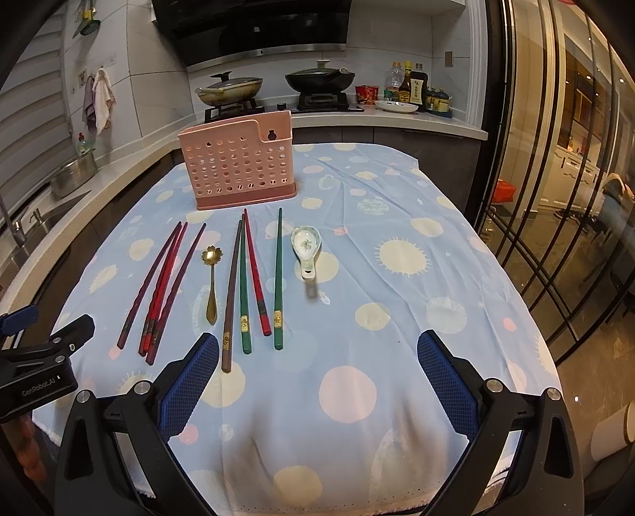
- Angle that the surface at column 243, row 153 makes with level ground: 89°
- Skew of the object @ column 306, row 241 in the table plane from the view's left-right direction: 86°
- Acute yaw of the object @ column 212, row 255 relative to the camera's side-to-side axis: 77°
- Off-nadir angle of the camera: 48°
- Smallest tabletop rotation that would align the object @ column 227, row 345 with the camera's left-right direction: 82°
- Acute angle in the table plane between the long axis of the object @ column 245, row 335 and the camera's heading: 12°
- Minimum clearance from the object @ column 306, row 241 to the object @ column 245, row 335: 0.06 metres
